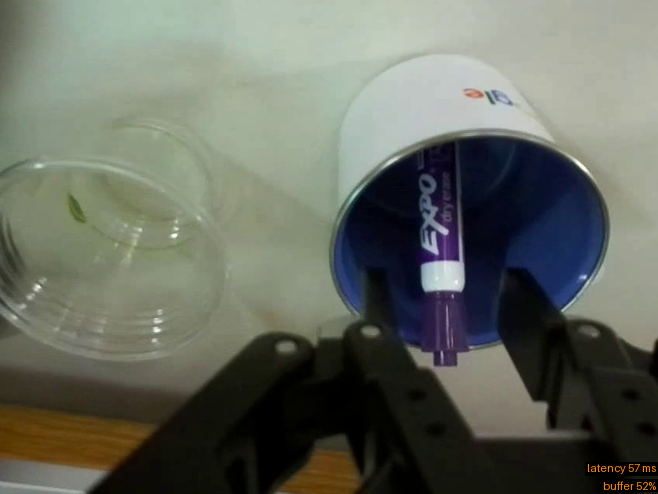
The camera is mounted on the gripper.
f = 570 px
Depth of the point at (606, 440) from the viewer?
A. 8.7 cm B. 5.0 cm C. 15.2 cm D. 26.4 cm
A
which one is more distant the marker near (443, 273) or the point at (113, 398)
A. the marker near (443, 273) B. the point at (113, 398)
B
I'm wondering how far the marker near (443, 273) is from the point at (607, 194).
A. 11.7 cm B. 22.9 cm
A
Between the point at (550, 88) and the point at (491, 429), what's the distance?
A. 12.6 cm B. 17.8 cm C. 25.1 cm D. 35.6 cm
C
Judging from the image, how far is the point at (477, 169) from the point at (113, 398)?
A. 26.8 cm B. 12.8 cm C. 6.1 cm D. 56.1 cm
A
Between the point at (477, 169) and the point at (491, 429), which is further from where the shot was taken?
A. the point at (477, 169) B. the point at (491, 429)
B
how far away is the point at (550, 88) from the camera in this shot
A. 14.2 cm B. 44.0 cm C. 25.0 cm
C
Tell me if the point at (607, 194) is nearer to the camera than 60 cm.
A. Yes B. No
A
